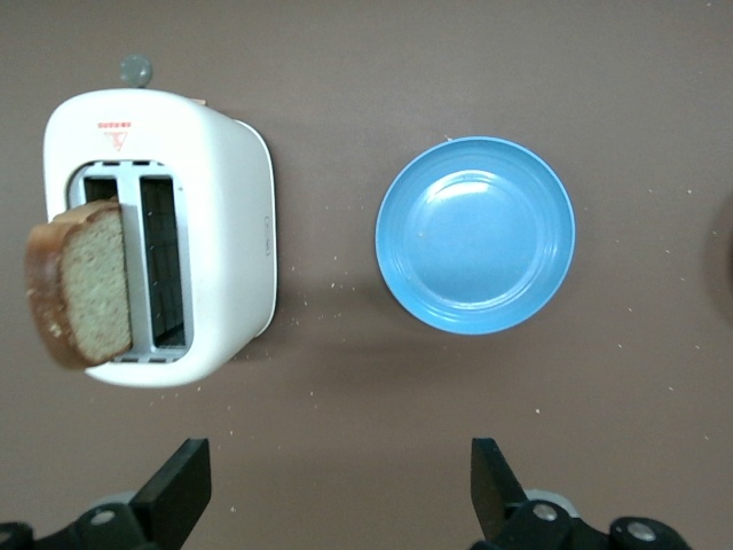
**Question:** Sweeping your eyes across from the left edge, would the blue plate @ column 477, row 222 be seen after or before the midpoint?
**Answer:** after

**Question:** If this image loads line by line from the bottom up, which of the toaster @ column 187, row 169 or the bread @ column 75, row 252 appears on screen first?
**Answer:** the bread

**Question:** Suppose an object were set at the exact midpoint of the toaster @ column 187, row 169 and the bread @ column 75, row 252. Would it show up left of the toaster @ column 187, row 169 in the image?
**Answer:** yes

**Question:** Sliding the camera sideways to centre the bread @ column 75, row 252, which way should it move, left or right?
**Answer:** left

